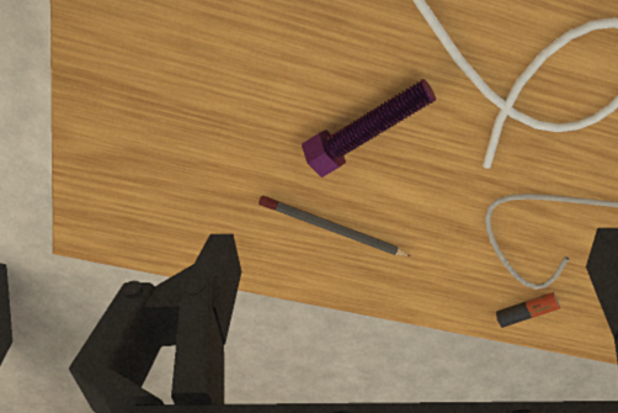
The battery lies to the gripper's right.
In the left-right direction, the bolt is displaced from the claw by 1.4cm left.
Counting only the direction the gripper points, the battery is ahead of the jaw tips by 19.7cm.
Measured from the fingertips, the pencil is 26.9cm away.
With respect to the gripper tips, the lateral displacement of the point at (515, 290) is 10.9cm right.
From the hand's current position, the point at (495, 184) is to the right.
